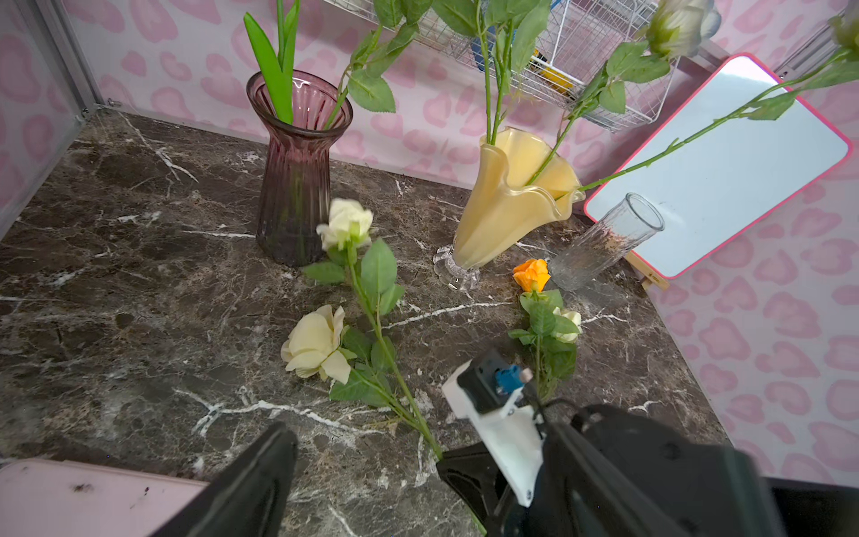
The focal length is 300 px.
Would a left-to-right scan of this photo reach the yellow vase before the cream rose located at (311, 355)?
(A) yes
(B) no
(B) no
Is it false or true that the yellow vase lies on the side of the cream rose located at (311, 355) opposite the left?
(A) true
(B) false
(A) true
